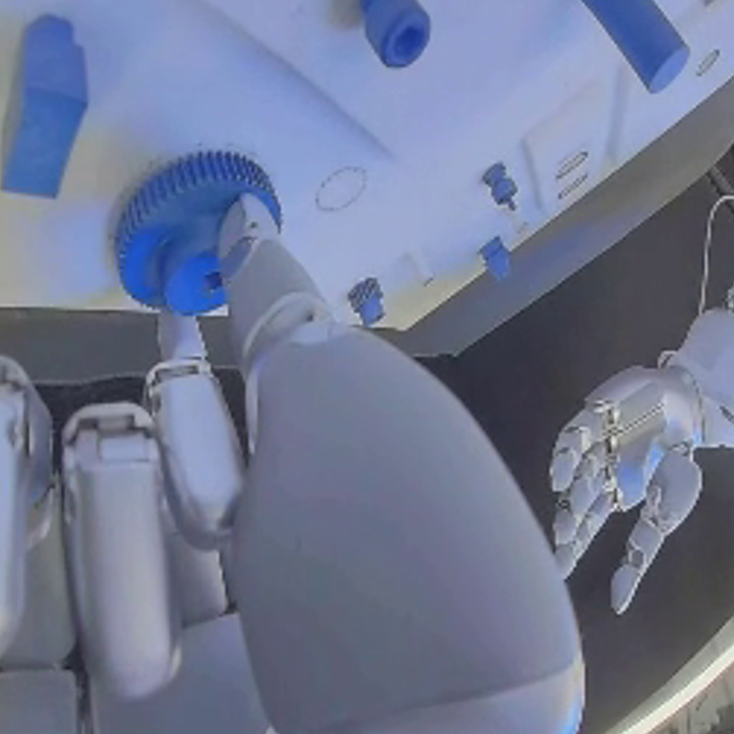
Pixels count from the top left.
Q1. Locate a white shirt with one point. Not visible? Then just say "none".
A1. none

Q2. depth check: the spot at pixel [223, 100] beyond the spot at pixel [548, 206]?
A2. No.

Q3. i need the depth for the spot at pixel [583, 68]
I need it in meters.
A3. 0.161

